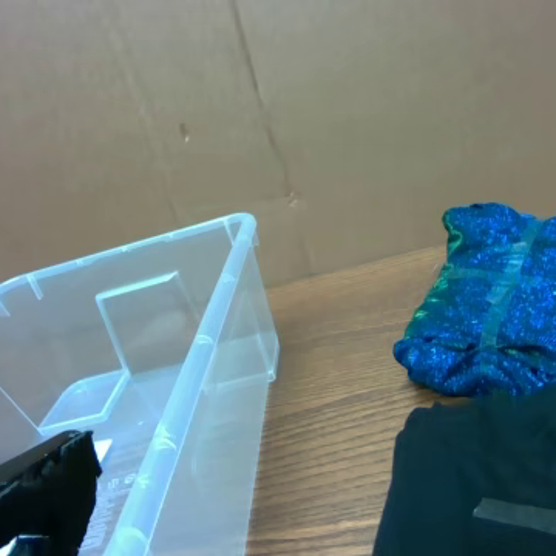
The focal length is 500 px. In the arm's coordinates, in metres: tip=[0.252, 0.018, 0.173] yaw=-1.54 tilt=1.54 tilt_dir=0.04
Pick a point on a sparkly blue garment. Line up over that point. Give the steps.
Sparkly blue garment: at (518, 301)
Where the gripper would land: below the image
Gap right in the image ≈ 0.104 m
Gap up in the image ≈ 0.264 m
Image right, in the arm's axes = (cos(yaw), sin(yaw)) = (cos(-1.54), sin(-1.54)) = (0.031, -1.000)
Image up, in the arm's axes = (-sin(yaw), cos(yaw)) = (1.000, 0.031)
Move = gap right · image right + gap up · image up = 0.104 · (0.031, -1.000) + 0.264 · (1.000, 0.031) = (0.267, -0.096) m
New position = tip + move = (0.252, 0.018) + (0.267, -0.096) = (0.519, -0.078) m
Length of the move = √(0.267² + (-0.096)²) = 0.284 m
Lined up before the move (within 0.02 m)? 0.284 ≥ 0.02, so no
